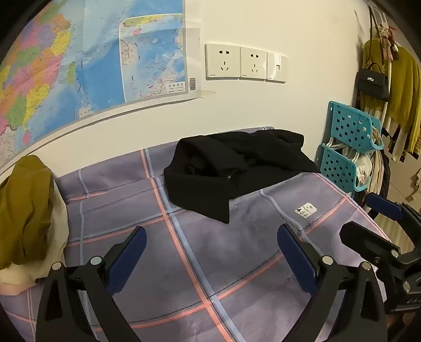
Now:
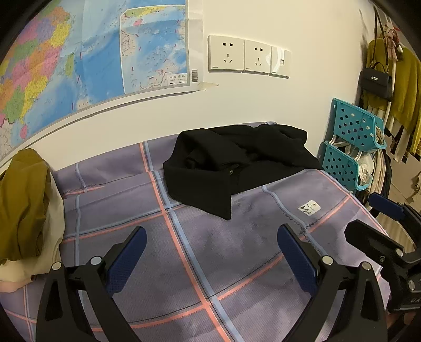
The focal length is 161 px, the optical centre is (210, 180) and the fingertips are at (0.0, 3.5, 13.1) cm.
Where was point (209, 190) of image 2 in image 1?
[208, 195]
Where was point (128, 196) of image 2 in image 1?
[130, 202]
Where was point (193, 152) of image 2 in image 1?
[192, 159]
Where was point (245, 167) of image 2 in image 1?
[243, 173]
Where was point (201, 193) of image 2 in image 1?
[200, 198]
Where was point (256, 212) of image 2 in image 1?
[254, 215]
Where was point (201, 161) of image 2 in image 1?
[200, 167]
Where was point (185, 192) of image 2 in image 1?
[185, 197]
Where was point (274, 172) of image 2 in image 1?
[272, 177]
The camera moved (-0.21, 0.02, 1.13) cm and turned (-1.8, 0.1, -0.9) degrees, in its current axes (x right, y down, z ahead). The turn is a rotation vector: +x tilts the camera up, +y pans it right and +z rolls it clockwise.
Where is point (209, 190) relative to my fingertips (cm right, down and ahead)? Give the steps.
Same point in image 1: (208, 195)
Lens distortion: small
Corrected for the turn = (208, 195) rotated by (1.8, -0.1, 0.9) degrees = (208, 190)
Shift in x = 208 - 209 = -1 px, too small to triangulate
Depth by eye ≈ 24.8 cm
Right of the camera = (x - centre x) × depth / focal length = (209 - 210) × 24.8 / 161 = -0.2 cm
Down from the camera = (y - centre y) × depth / focal length = (190 - 180) × 24.8 / 161 = 1.5 cm
Offset = (right, down, depth) - fingertips = (-0.2, 1.5, 24.8) - (0.0, 3.5, 13.1) = (-0.2, -2.0, 11.7) cm
Between the fingers? no
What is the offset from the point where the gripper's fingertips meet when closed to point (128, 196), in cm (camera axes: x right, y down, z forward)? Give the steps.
Same point in image 1: (130, 202)
Lens distortion: small
Corrected for the turn = (130, 202) rotated by (1.8, -0.1, 0.9) degrees = (130, 196)
Shift in x = 130 - 128 = 2 px, too small to triangulate
Depth by eye ≈ 27.8 cm
Right of the camera ≈ -15.5 cm
Down from the camera ≈ 3.0 cm
Offset = (right, down, depth) - fingertips = (-15.5, 3.0, 27.8) - (0.0, 3.5, 13.1) = (-15.5, -0.5, 14.7) cm
Between the fingers? no
